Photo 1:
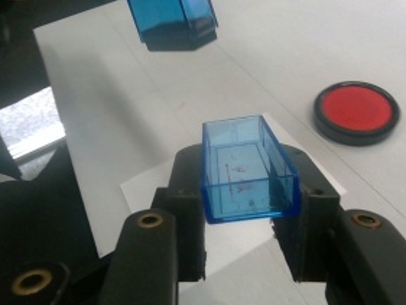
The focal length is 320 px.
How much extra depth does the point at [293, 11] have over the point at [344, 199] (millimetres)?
173 mm

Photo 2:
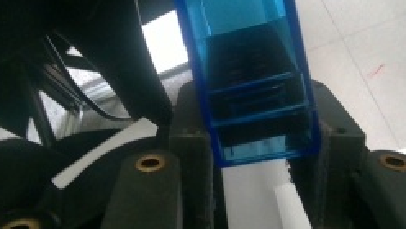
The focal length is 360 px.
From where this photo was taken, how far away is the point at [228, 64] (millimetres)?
79 mm

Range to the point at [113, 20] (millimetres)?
380 mm

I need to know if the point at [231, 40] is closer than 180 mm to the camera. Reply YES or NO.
YES

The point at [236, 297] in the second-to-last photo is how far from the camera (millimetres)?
198 mm

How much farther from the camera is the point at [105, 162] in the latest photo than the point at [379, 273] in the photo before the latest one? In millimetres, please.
237 mm

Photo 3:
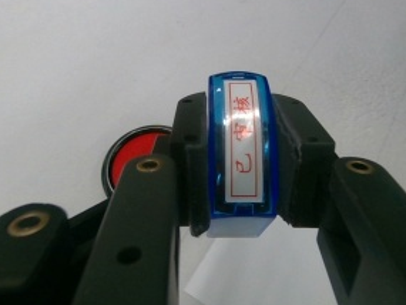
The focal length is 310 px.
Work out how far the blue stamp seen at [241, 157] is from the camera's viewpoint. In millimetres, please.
99 mm

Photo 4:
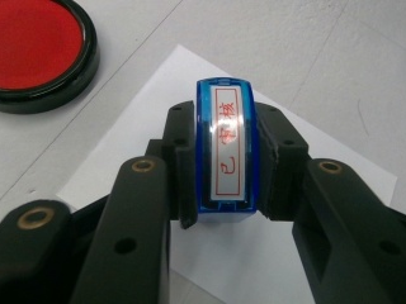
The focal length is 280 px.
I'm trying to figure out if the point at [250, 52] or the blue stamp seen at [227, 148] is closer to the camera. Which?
The blue stamp seen at [227, 148]

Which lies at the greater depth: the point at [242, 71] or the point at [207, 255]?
The point at [242, 71]

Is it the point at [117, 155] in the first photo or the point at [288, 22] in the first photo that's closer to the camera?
The point at [117, 155] in the first photo

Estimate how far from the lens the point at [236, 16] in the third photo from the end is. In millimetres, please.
78 mm

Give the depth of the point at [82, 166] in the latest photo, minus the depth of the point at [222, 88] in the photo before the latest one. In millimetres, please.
23 mm

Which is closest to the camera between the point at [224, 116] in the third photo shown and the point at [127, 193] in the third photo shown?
The point at [127, 193] in the third photo shown

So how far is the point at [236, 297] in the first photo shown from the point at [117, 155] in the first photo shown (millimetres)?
162 mm

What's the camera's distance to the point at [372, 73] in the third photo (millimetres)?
275 mm

